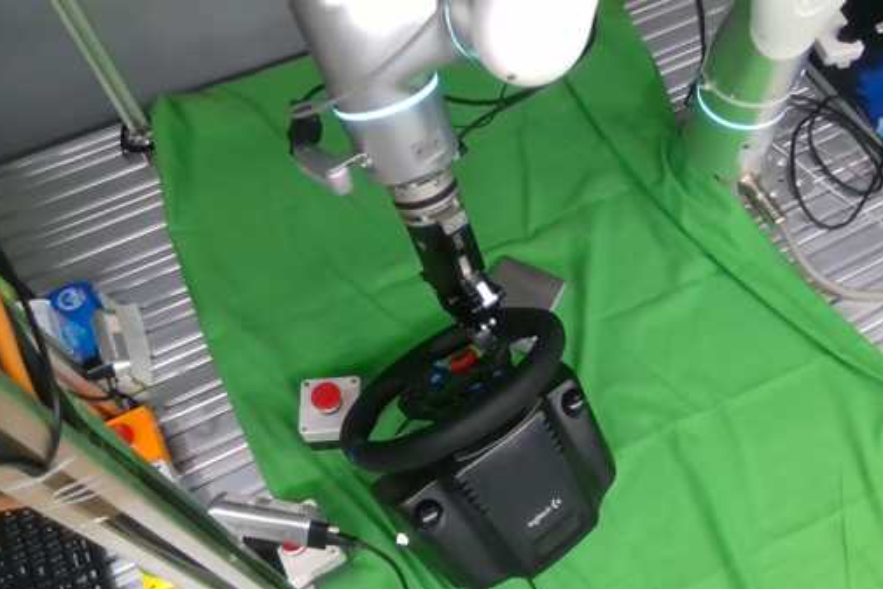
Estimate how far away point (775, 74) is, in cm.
98.9
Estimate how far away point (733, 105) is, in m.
1.044
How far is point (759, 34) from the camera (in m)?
0.931
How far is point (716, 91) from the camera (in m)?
1.047
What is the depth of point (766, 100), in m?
1.029
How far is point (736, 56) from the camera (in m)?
0.984
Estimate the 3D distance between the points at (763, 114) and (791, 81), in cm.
5.5
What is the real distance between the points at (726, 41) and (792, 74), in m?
0.095
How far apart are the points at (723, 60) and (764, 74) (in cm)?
5.6
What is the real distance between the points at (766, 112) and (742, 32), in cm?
13.4
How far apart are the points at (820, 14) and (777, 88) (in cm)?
11.7
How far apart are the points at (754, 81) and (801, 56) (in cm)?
6.1
